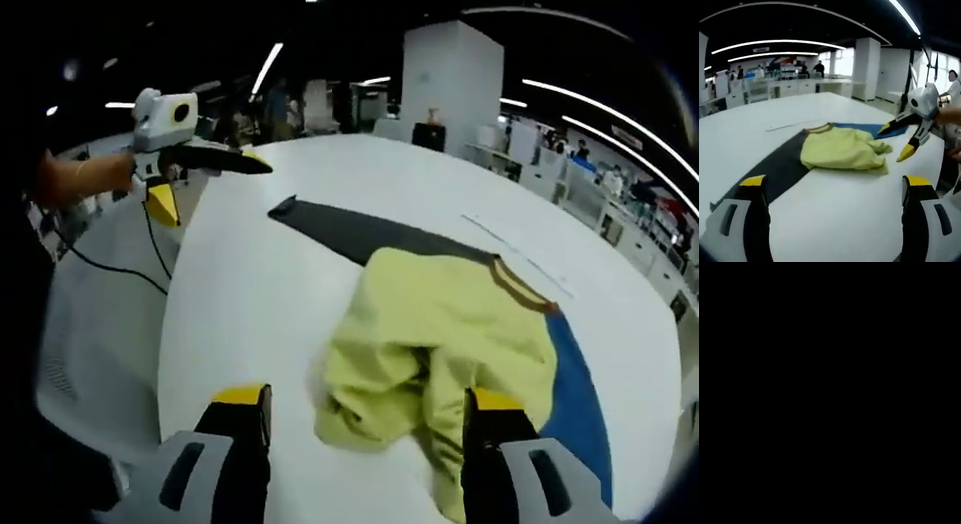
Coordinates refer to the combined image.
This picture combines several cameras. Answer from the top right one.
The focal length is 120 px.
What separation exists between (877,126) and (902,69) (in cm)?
438.7

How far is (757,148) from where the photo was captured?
1.120 ft

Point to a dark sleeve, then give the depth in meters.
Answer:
[772,170], 0.271 meters

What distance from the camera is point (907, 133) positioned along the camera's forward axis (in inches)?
18.76

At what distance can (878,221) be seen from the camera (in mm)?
155

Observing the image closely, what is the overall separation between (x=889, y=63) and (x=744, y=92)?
4.86 meters

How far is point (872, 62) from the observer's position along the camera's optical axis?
347.6 cm

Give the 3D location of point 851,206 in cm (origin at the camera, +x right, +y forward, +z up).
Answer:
(4.3, 19.4, -15.2)

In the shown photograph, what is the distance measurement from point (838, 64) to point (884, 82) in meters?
2.47

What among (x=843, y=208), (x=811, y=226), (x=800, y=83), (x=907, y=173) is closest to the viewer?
(x=811, y=226)

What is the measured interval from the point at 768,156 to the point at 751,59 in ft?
21.84

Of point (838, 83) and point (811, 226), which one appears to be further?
point (838, 83)

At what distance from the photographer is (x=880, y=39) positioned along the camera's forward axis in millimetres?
3036

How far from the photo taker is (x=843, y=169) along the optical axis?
0.29m

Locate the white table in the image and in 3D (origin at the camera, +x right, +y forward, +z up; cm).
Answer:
(835, 218), at (0.9, 17.1, -16.3)

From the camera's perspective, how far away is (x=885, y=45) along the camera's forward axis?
3366 millimetres

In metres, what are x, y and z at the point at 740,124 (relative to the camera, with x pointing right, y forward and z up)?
(-0.480, 0.486, 0.031)

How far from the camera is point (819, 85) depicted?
298.0 centimetres

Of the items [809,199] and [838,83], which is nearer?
[809,199]

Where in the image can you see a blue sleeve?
(868,129)

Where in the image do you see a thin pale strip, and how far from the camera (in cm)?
(791, 124), 51.2 cm
